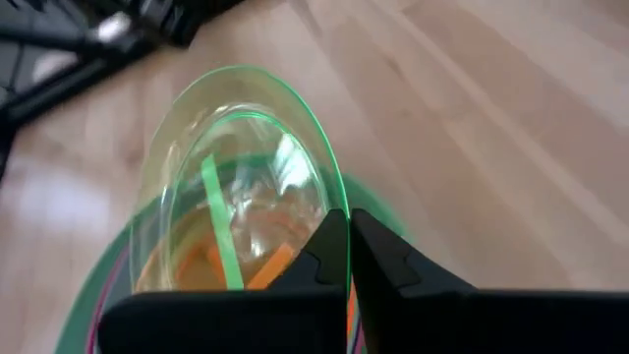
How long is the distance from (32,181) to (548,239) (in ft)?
1.87

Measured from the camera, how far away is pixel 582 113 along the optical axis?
8.81 inches

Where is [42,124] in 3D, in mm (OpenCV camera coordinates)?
(-418, -80, 489)

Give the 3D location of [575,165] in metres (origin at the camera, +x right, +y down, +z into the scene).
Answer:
(0.174, -0.007, 0.210)

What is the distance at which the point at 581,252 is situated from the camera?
187mm

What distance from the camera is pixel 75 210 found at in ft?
1.19

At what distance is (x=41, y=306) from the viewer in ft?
1.02

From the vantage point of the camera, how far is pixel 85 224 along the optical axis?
1.135 ft

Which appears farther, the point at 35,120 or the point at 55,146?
the point at 35,120

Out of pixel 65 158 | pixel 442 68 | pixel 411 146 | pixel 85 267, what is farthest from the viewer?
pixel 65 158

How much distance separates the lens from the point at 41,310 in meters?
0.31

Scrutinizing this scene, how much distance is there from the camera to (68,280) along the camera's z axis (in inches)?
12.37

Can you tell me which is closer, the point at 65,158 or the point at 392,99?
the point at 392,99

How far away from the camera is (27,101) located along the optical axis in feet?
1.63

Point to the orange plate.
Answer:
(280, 258)

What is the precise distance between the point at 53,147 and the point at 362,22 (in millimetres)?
450

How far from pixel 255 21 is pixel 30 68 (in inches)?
17.13

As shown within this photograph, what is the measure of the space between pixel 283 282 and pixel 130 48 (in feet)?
1.75
